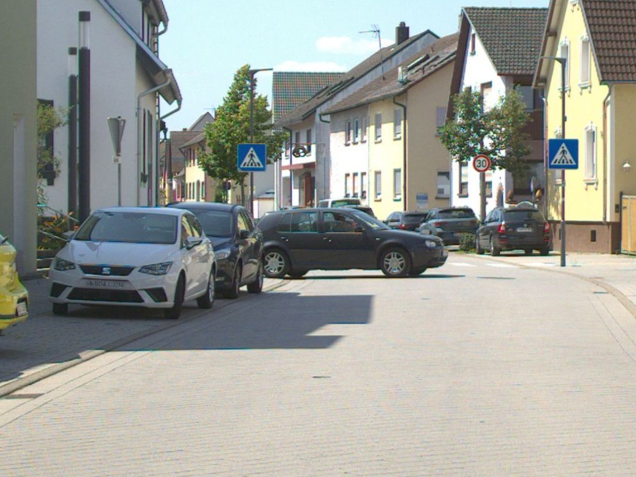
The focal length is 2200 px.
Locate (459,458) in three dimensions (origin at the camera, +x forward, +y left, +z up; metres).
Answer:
(12.91, -0.83, -1.29)

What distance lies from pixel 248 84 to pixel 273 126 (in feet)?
4.92

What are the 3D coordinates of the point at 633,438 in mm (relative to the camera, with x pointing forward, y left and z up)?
(14314, -2058, -1294)

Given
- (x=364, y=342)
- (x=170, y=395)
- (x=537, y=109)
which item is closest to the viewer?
(x=170, y=395)

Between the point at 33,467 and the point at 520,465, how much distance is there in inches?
110

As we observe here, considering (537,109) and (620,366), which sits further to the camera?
(537,109)

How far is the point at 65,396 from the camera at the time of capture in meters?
17.7

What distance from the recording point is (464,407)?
16276 millimetres

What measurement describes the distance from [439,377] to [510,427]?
4.34m

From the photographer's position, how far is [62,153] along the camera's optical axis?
144ft

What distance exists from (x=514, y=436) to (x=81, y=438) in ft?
9.15

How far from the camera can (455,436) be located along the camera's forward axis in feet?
46.3

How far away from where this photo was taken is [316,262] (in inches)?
1743

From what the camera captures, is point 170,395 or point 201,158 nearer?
point 170,395

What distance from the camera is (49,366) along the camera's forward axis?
20.4 metres

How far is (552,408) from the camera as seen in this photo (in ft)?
53.8

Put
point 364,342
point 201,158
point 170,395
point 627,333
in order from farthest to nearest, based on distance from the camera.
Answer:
point 201,158 → point 627,333 → point 364,342 → point 170,395

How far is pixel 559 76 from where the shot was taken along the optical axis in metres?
72.8

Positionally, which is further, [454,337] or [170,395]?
[454,337]

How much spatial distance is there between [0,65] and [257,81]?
3090 centimetres

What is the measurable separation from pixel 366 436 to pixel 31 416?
301cm

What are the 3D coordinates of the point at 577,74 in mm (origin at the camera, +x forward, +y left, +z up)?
(71081, -8431, 5267)

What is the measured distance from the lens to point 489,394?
1770 centimetres
